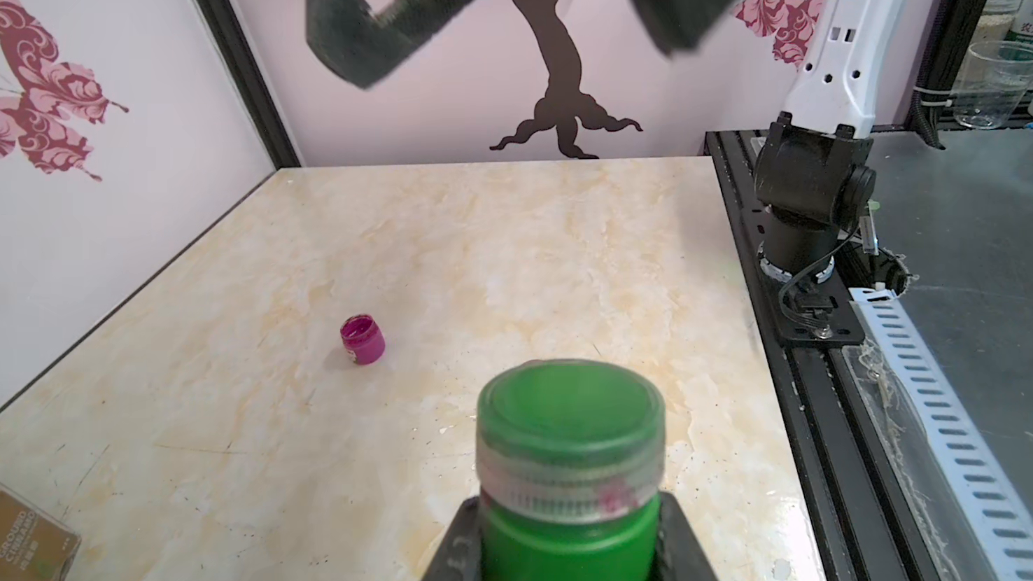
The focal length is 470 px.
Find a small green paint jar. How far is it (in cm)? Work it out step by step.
Location: (570, 423)
Opposite edges: (482, 513), (658, 513)
Size in pixels = 658 - 482 = 176 px
Actual size ≈ 2.8 cm
Distance from the camera = focal length · actual size / size in pixels = 470 · 2.8 / 176 = 7.5 cm
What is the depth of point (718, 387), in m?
0.39
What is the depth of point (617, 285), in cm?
49.8
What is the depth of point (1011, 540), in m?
0.29
